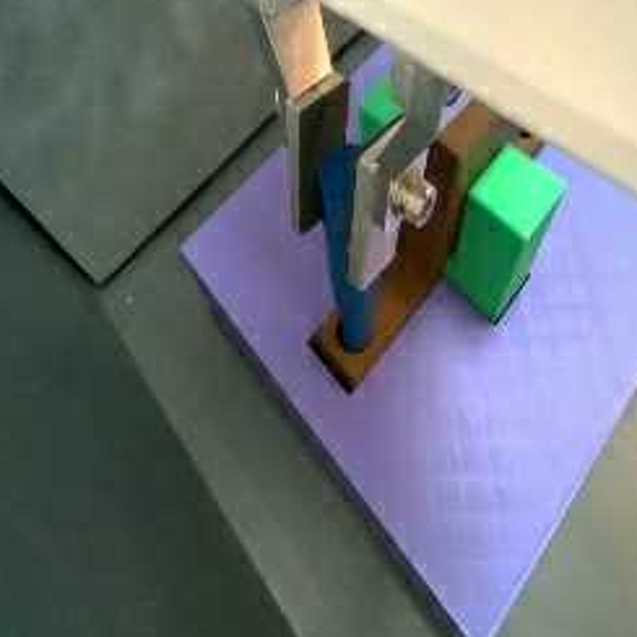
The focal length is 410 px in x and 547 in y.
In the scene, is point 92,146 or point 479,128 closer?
point 479,128

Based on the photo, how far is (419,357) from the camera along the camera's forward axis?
0.707ft

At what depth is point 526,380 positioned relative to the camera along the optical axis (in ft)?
0.669

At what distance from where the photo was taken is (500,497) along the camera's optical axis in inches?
7.32

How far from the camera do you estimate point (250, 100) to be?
1.167 feet

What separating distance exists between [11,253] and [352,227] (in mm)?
242

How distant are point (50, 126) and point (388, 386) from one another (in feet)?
0.920

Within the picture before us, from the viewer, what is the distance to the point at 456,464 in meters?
0.194

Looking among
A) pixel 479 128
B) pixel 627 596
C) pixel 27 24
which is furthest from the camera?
pixel 27 24

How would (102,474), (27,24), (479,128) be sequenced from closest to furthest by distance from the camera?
1. (479,128)
2. (102,474)
3. (27,24)

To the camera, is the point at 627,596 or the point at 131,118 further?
the point at 131,118

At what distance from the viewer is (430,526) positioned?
0.185 m

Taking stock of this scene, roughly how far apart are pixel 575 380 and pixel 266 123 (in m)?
0.291

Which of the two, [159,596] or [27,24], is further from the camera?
[27,24]

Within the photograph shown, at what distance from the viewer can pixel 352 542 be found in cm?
23.4

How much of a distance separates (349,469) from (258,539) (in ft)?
0.260

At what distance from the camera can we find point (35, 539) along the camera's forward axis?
0.139m

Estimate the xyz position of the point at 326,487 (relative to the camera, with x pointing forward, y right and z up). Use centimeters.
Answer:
(24.7, 0.5, -7.7)

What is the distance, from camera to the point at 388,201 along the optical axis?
11.4 centimetres

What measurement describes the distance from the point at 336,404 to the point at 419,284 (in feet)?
0.215

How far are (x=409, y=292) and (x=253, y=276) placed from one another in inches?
3.64

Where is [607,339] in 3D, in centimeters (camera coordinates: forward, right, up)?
(20.7, 14.7, -0.8)

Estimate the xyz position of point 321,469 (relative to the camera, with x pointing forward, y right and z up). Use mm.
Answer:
(251, 2, -70)
